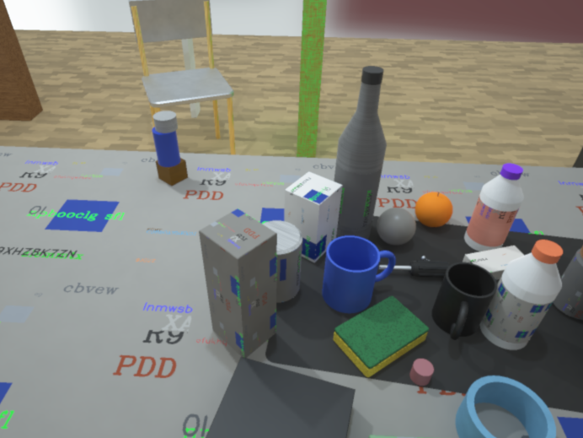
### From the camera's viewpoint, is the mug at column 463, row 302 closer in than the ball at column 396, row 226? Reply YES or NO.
YES

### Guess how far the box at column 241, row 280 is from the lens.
It's 48.4 centimetres away.

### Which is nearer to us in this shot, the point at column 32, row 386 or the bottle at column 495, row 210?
the point at column 32, row 386

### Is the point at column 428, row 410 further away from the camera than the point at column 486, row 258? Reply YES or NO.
NO

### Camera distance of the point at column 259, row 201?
It's about 86.4 centimetres away.

